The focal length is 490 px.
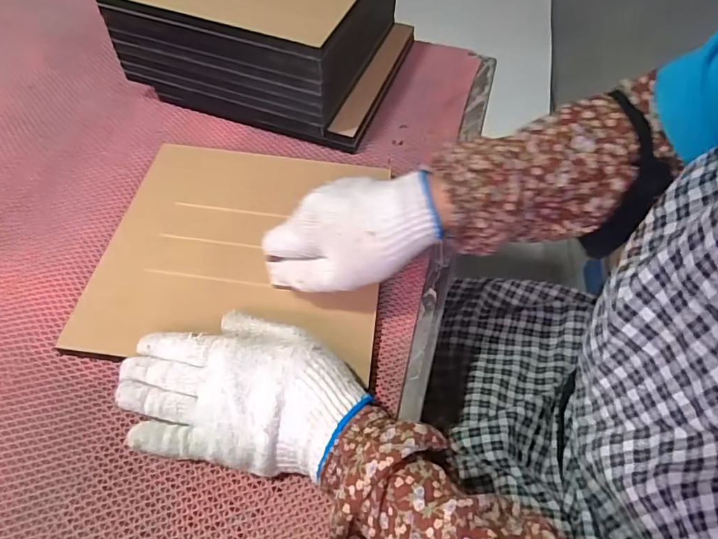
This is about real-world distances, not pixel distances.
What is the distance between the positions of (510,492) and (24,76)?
683mm

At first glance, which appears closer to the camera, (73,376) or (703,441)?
(703,441)

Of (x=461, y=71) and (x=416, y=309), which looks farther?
(x=461, y=71)

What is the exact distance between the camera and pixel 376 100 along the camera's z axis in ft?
1.894

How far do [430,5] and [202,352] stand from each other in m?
1.779

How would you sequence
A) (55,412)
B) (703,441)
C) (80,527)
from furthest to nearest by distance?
(55,412) > (80,527) > (703,441)

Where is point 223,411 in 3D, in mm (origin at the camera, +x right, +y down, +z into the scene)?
(-91, 95, 325)

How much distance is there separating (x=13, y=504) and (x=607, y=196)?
1.522 feet

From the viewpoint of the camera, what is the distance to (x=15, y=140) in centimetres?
51.5

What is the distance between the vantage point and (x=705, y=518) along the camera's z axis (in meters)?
0.230

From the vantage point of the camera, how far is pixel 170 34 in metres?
0.479

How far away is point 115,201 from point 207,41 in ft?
0.591

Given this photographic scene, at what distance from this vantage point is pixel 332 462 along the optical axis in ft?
0.986

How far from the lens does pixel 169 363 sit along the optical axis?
0.353m

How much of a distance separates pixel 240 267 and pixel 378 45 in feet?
1.128

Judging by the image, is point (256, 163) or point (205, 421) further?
point (256, 163)

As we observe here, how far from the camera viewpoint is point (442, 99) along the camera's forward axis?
23.35 inches

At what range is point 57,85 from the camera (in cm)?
56.7

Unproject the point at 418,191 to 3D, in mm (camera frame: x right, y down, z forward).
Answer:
(43, -56, 353)

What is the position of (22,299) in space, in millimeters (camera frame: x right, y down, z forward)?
(-287, 25, 410)

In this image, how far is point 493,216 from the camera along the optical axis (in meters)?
0.358

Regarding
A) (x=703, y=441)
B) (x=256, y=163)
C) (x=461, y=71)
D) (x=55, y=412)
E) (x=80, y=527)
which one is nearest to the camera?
(x=703, y=441)

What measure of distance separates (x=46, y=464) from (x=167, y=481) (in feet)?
0.281
